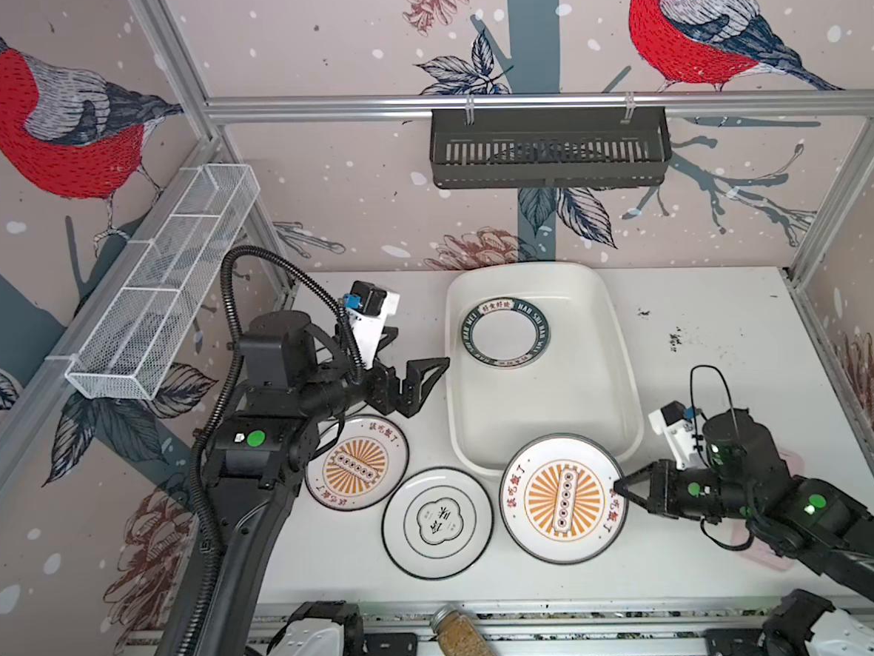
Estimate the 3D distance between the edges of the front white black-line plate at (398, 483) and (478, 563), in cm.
18.3
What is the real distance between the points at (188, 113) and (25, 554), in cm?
69.9
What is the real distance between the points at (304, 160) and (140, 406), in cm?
53.0
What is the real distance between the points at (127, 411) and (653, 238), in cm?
102.5
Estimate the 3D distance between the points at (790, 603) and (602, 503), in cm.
26.0
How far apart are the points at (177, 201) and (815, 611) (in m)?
1.071
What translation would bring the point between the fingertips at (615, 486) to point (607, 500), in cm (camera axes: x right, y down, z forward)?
-1.2, 1.8, -0.4
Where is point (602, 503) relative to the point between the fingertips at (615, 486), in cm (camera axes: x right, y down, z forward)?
-1.9, 2.2, -0.6
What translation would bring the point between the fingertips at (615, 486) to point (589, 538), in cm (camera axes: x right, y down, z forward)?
-4.0, 6.2, -2.5
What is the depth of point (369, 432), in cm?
98.1
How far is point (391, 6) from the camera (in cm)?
86.0
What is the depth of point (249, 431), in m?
0.488
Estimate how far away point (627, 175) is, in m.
0.926
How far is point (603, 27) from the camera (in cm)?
88.2
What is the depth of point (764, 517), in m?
0.571
